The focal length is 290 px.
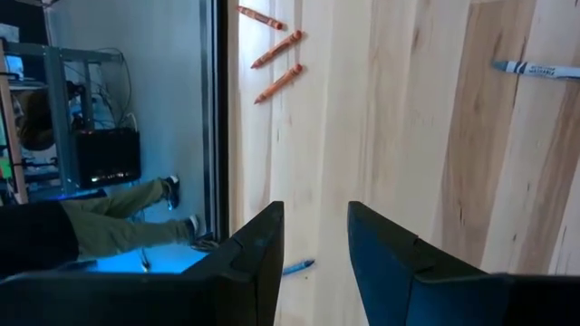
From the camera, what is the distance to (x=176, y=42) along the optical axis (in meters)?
2.124

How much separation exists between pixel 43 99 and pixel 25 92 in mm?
115

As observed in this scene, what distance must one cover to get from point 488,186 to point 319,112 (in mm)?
189

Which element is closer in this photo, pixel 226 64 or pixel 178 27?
pixel 226 64

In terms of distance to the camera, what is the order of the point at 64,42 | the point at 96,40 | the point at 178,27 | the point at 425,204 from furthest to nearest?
1. the point at 64,42
2. the point at 96,40
3. the point at 178,27
4. the point at 425,204

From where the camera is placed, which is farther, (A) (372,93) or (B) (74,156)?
(B) (74,156)

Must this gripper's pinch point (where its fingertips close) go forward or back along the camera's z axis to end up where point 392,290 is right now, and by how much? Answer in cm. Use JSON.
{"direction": "back", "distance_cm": 4.1}

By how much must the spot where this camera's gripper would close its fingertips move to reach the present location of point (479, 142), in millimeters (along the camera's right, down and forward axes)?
(152, -39, 142)

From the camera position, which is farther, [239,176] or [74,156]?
[74,156]

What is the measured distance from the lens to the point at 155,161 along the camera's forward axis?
2.588 m

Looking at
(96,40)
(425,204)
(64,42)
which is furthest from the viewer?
(64,42)

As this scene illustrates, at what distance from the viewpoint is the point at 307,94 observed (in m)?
0.362

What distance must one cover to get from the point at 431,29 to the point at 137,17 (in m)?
2.831

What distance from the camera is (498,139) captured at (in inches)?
9.54

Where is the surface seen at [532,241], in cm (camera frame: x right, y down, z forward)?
(19.7, 6.2, 23.8)

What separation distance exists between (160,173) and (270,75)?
2439 mm

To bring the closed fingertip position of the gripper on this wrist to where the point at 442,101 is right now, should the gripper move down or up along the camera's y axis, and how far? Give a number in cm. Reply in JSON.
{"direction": "up", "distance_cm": 7.7}

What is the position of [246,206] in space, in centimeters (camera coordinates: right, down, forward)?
(-7.1, 6.6, 46.8)

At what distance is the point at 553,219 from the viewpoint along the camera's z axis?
227 millimetres

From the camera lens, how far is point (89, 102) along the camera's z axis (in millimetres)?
2706

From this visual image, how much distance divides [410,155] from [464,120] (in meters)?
0.056

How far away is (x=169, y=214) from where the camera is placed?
2553mm

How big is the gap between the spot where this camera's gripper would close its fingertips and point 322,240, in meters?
0.283

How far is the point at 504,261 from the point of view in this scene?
0.252 metres

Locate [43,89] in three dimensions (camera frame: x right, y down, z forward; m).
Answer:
(-2.146, -0.659, 2.505)

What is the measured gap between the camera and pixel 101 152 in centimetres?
253.7

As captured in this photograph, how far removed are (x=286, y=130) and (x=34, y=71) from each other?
3054 mm
